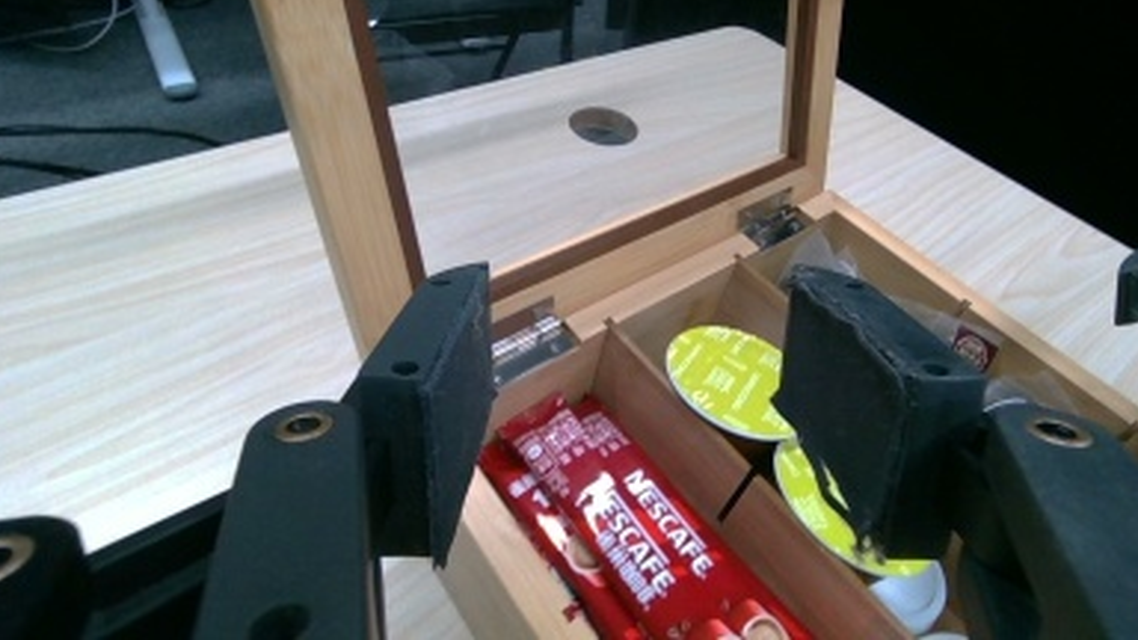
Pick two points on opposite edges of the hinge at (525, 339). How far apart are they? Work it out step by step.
True span ≈ 1.9 cm
Endpoints: (512, 315), (538, 364)
Span in pixels = √((538 - 512)² + (364 - 315)²) = 55 px
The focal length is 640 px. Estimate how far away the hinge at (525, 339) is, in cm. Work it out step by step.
Distance from the camera = focal length × true span / span in pixels = 640 × 1.9 / 55 = 22.1 cm
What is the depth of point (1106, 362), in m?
0.362
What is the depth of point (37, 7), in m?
1.364
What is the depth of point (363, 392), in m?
0.077
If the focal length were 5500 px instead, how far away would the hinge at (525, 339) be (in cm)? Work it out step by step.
Distance from the camera = focal length × true span / span in pixels = 5500 × 1.9 / 55 = 190.0 cm
